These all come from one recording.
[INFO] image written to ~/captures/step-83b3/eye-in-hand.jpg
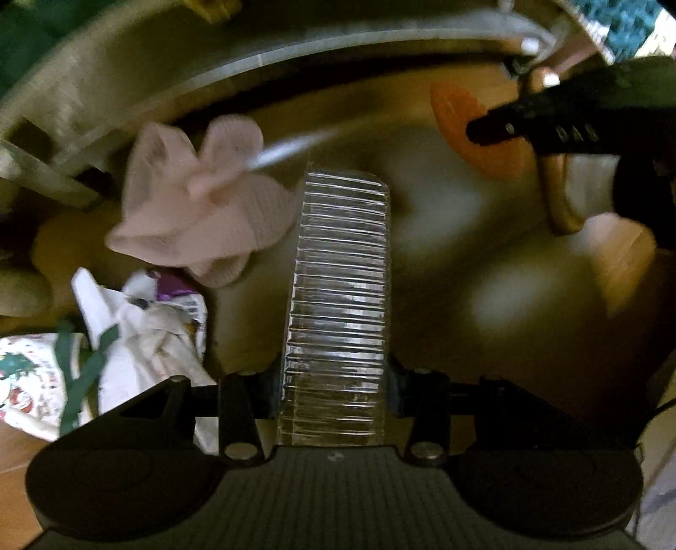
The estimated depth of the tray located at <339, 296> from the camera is 13.5 centimetres.
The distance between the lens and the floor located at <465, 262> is 30.7 centimetres.
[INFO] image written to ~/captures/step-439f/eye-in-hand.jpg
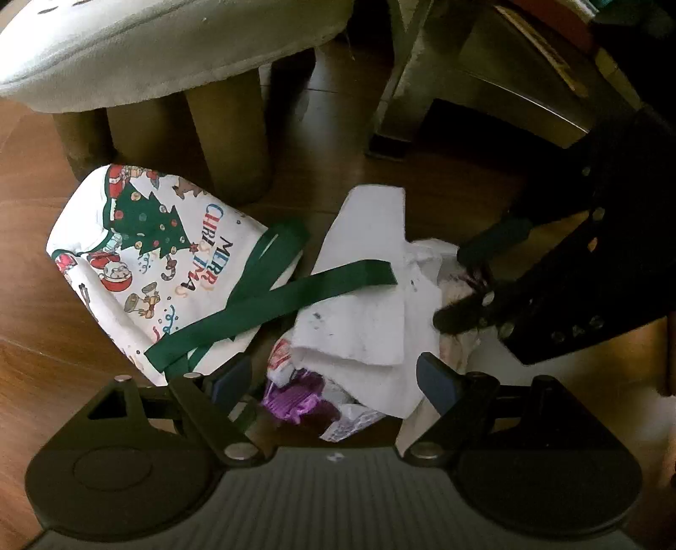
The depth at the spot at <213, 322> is 17.1 centimetres.
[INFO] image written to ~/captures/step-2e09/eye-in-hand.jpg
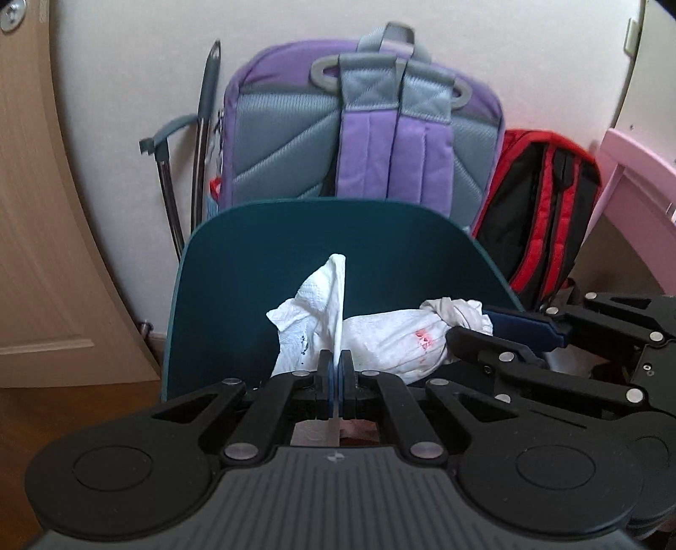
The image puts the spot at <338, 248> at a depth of 29.0 centimetres.
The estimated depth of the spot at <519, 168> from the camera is 39.5 centimetres.
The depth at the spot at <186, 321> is 17.5 centimetres.
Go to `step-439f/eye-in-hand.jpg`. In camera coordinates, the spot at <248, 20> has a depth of 10.7 centimetres.
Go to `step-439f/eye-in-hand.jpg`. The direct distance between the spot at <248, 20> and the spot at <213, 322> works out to 16.2 centimetres.
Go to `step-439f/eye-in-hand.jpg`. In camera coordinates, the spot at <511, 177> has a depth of 27.0 centimetres.
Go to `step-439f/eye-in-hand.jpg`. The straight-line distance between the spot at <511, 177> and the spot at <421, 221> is 12.6 centimetres.
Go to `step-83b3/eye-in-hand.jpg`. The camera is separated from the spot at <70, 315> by 23.6 centimetres.
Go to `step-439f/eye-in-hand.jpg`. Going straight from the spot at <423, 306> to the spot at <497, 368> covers 8.9 centimetres.
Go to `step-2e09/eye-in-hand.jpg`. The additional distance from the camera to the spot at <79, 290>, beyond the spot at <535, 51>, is 17.0 centimetres.
